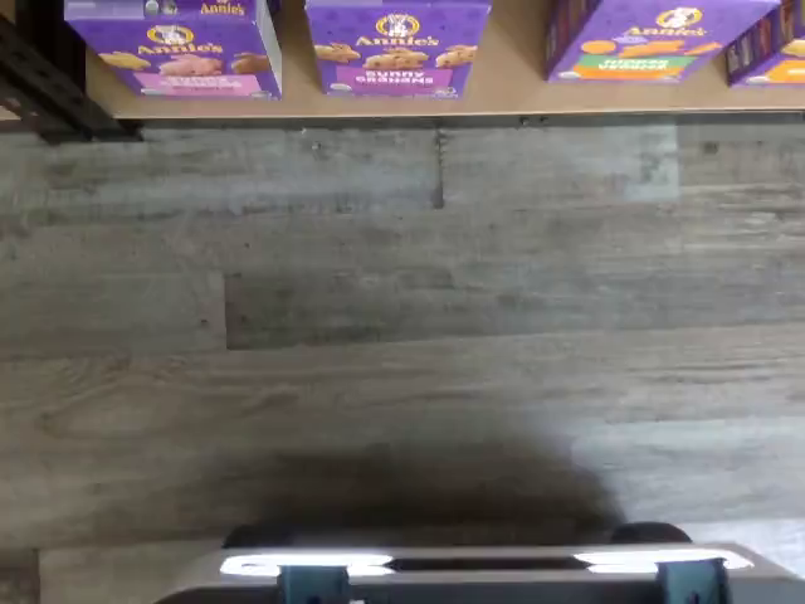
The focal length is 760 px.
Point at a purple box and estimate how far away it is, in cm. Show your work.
Location: (379, 47)
Opposite edges: (315, 49), (477, 49)
Size in pixels = 477 - 315 = 162 px
True size: about 13.6 cm
Depth = focal length * true size / size in pixels = 760 * 13.6 / 162 = 63.8 cm
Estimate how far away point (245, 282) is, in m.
0.81
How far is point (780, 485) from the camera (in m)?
0.83
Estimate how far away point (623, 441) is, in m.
0.82
